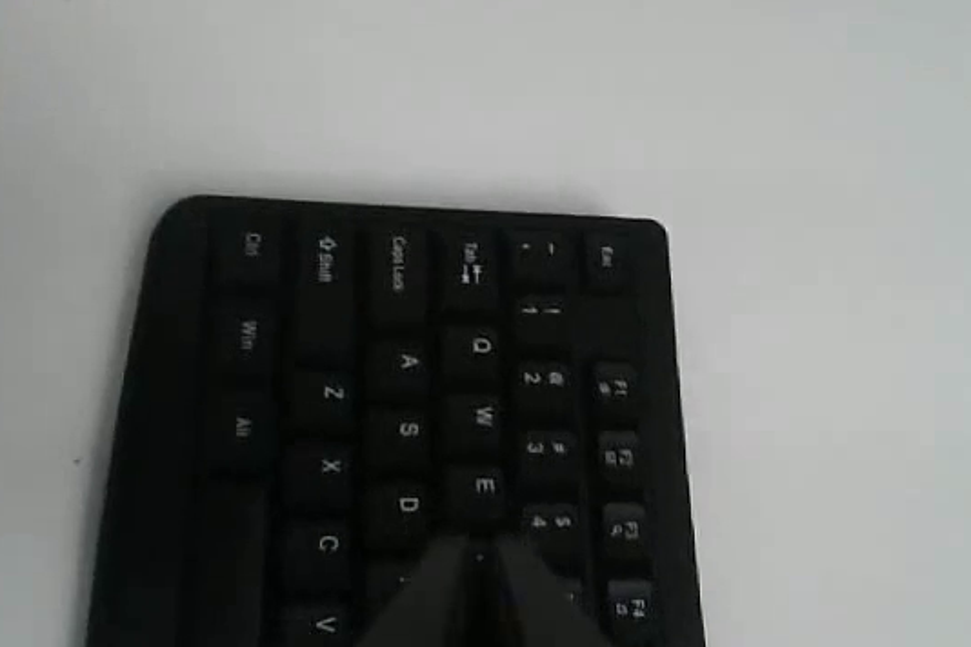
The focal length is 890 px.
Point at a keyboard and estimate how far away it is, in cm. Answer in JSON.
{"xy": [357, 384], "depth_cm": 22.8}
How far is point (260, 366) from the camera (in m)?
0.224
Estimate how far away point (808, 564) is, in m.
0.255
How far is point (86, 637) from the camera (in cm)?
21.1
